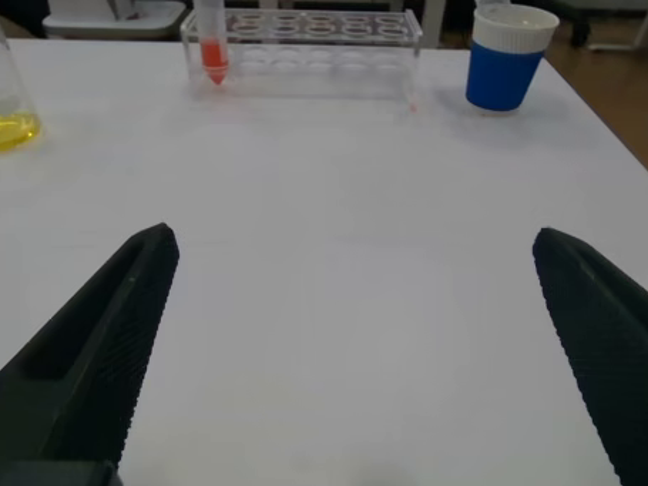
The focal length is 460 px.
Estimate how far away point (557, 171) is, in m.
0.41
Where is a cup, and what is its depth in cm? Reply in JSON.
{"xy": [513, 27], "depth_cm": 41.5}
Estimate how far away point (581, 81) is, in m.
2.36
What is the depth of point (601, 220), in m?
0.36
